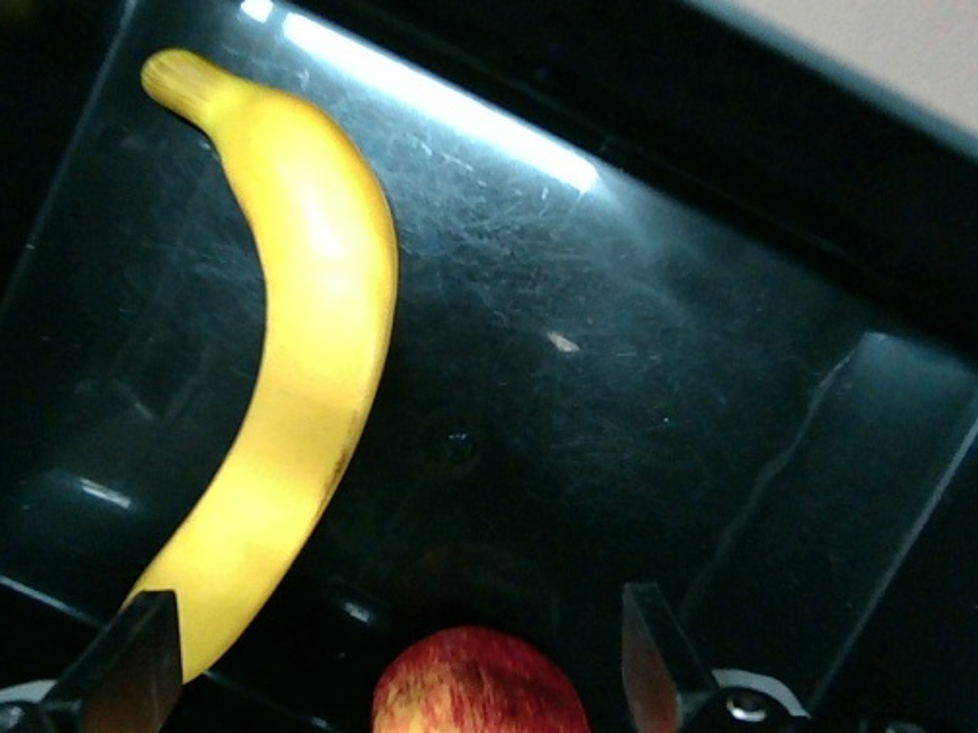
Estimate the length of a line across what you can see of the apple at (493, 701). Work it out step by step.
True size: about 6.0 cm
Edge pixels: (374, 701), (580, 701)
Size in the image = 580 - 374 = 206 px
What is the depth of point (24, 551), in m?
0.248
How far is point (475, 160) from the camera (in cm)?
23.2
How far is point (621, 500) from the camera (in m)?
0.247
